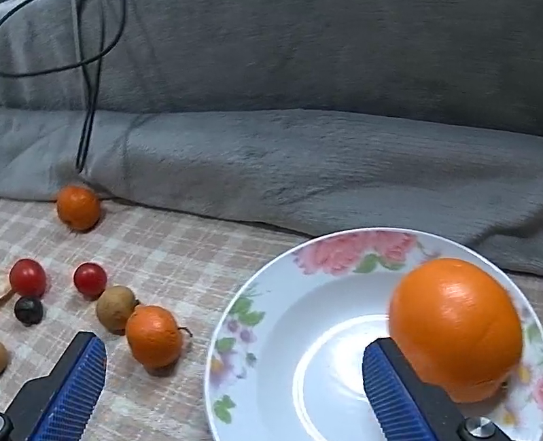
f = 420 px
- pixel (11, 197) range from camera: 40.1 centimeters
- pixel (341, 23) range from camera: 24.9 centimeters
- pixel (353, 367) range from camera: 22.0 centimeters
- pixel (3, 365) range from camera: 24.0 centimeters
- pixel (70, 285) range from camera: 29.8 centimeters
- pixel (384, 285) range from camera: 24.5 centimeters
